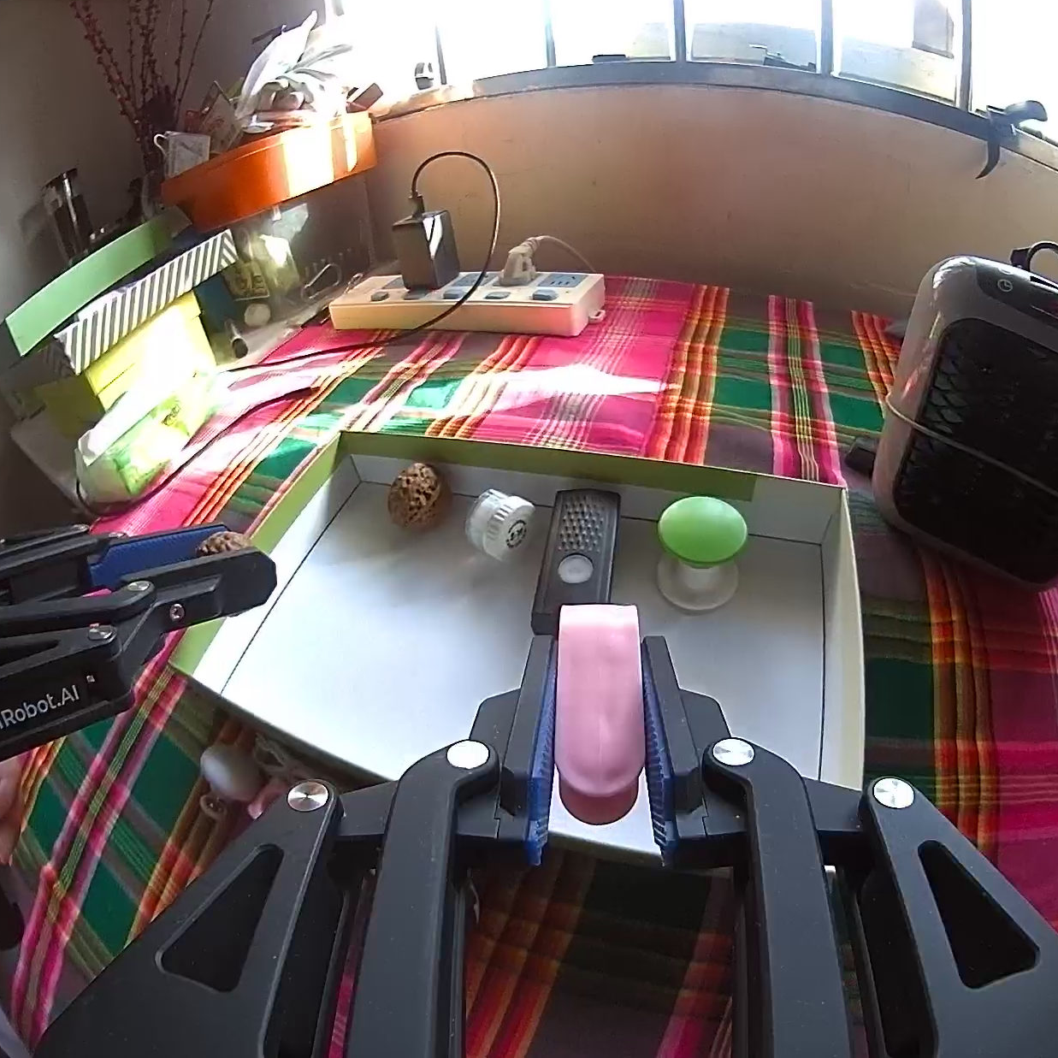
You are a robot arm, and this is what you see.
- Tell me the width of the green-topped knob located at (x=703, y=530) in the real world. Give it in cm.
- 3.2 centimetres
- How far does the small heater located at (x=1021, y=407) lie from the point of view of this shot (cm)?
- The camera is 14.3 centimetres from the small heater located at (x=1021, y=407).
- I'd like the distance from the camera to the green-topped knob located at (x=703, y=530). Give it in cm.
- It's roughly 18.7 centimetres from the lens.
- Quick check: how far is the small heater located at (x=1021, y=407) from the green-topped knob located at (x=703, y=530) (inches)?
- Somewhere around 5.3 inches.
